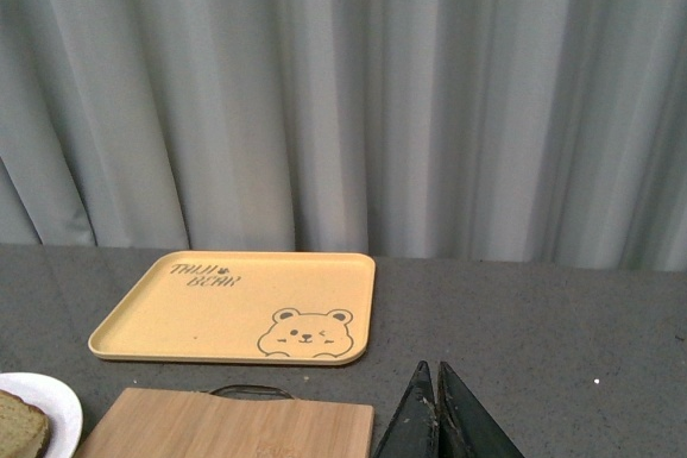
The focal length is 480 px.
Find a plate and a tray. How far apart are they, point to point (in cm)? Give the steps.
Plate: pixel (43, 391), depth ≈ 43.1 cm
Tray: pixel (265, 308), depth ≈ 59.8 cm
Offset across the image ≈ 17.7 cm
Depth offset = 59.8 - 43.1 = 16.7 cm
Total distance = √(offset across the image² + depth offset²) = √(17.7² + 16.7²) = 24.3 cm
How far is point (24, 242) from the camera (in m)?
0.750
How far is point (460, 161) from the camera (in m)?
0.670
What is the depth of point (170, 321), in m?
0.576
